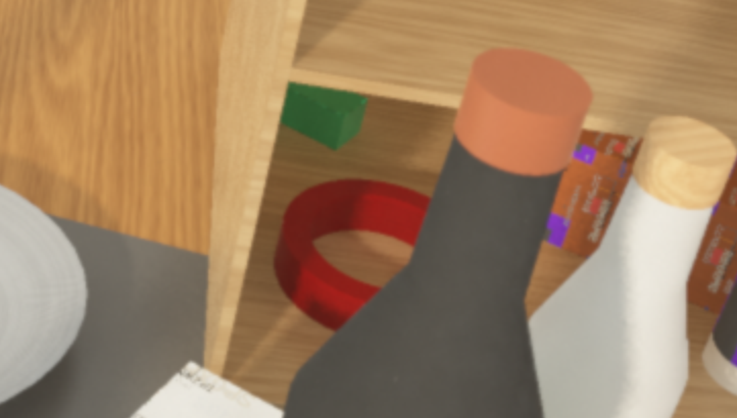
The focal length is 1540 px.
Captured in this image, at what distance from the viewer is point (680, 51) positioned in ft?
2.216

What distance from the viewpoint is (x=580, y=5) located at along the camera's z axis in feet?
2.268

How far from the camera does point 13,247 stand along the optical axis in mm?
728

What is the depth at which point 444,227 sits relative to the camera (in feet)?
1.257

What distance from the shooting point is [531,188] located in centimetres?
37.1

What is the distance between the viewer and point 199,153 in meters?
0.849

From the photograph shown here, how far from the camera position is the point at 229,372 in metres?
0.703
